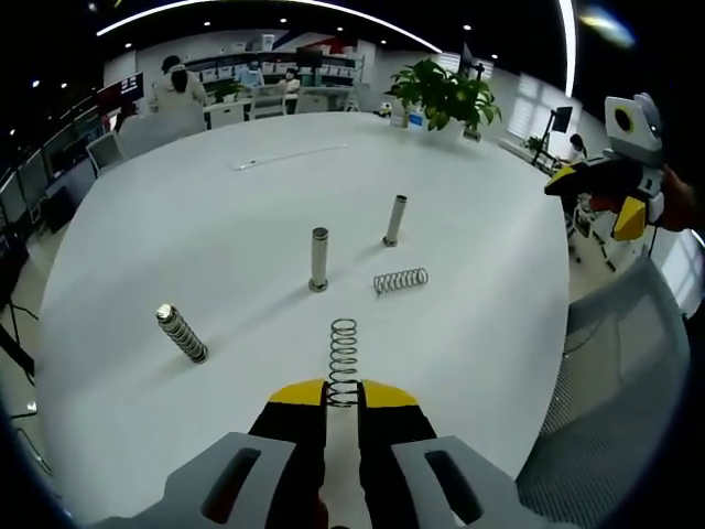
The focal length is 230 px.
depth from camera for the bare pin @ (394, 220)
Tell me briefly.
I'd estimate 235 mm.
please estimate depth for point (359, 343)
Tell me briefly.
It's about 172 mm away.
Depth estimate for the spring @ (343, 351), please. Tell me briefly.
166 mm from the camera.
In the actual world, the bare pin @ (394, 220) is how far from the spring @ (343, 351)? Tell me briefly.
Roughly 142 mm.
